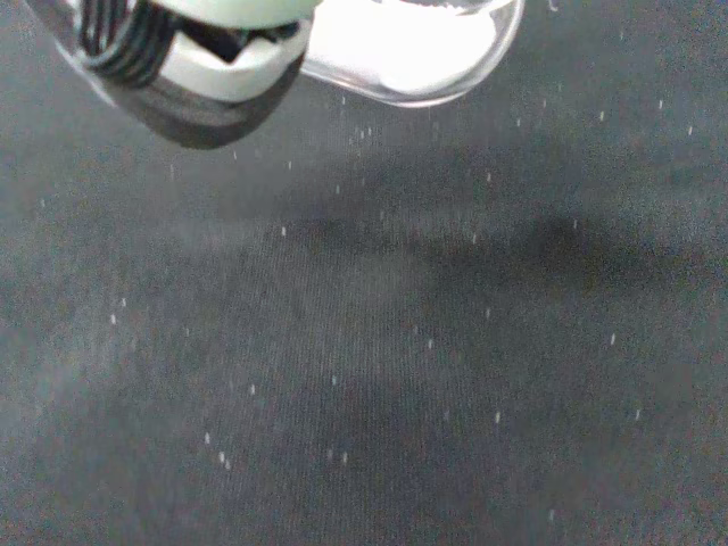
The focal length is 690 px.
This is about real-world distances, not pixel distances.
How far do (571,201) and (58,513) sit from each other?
4.56 inches

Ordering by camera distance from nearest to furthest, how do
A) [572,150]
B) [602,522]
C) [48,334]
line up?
[602,522]
[48,334]
[572,150]

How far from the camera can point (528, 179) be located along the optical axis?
16.1cm

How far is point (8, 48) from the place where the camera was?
26.9 centimetres

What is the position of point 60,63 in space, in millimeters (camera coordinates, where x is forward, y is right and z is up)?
(250, -109, 75)

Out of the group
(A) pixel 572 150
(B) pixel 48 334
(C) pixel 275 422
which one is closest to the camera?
(C) pixel 275 422

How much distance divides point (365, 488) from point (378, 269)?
0.165 ft

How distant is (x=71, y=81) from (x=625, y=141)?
0.179 meters

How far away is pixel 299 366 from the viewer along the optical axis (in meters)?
0.128

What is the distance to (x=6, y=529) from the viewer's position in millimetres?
111

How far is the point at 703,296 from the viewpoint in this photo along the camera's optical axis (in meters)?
0.127

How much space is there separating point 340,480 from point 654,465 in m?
0.047

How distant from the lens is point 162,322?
0.142 meters

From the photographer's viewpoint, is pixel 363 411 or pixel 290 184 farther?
pixel 290 184

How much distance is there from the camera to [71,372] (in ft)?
0.442

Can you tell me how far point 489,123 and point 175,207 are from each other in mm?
83

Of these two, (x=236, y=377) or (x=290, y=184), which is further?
(x=290, y=184)

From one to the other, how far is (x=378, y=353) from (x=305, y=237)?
0.040 m

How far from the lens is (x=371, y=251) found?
5.87 inches

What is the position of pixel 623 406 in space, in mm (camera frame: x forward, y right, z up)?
(113, 41, -21)

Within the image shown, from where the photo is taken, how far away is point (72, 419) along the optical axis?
0.126 meters

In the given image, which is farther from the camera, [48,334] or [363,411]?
[48,334]

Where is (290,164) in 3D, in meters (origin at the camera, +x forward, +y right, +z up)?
(0.179, -0.020, 0.028)
